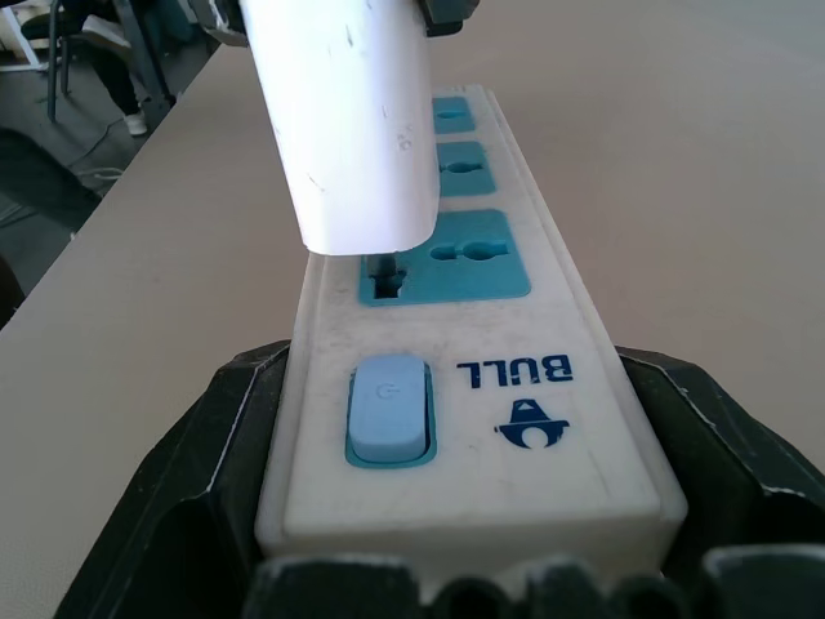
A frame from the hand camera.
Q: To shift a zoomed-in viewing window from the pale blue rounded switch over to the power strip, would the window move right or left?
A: right
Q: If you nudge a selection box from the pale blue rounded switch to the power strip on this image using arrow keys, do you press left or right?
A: right
